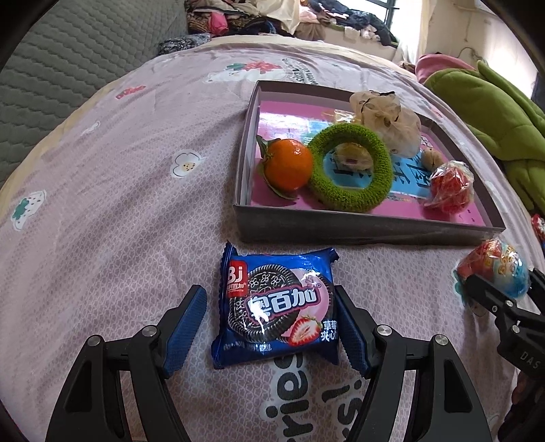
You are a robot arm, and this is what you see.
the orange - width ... 3 cm
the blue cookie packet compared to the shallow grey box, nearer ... the blue cookie packet
